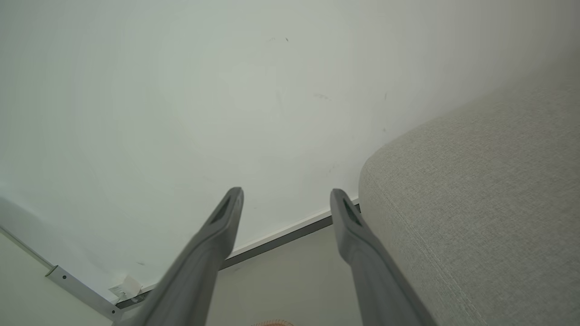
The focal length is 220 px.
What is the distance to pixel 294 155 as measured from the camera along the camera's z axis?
0.649 m

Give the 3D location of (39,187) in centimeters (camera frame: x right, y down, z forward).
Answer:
(-78.6, 7.8, 66.2)

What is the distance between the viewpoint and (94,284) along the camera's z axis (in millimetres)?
854

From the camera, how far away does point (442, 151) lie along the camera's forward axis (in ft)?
1.002

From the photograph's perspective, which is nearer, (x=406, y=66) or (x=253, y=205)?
(x=406, y=66)

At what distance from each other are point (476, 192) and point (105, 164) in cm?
84.0

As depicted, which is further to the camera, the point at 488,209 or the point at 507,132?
the point at 507,132

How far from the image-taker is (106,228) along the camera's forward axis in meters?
0.738

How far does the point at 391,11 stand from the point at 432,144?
1.181 feet

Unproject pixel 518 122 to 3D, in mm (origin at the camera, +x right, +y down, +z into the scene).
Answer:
(290, -52, 266)

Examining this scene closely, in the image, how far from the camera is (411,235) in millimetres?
261

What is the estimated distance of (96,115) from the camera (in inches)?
22.65

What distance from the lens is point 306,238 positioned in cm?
77.1

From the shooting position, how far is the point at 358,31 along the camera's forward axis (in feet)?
1.681

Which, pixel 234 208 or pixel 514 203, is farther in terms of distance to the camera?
pixel 514 203

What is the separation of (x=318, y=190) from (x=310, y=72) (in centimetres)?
35.4

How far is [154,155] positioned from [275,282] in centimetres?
52.2
